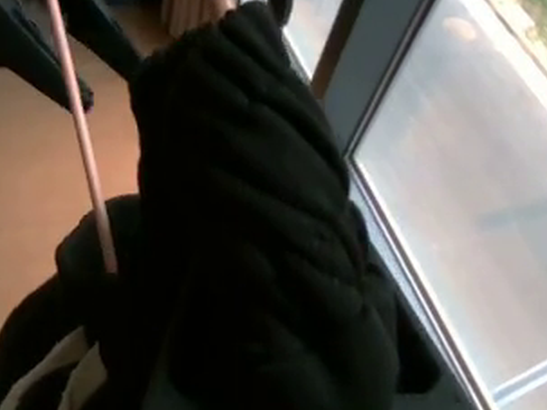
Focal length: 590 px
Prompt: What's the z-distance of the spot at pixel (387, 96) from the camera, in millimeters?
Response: It's 1266 mm away.

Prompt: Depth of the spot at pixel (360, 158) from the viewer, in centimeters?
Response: The spot at pixel (360, 158) sits about 143.1 cm away.

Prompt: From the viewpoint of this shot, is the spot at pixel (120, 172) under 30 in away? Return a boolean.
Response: False

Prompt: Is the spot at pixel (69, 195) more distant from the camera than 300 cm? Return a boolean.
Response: False

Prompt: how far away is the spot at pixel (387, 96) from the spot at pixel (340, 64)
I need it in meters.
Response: I get 0.183 m.

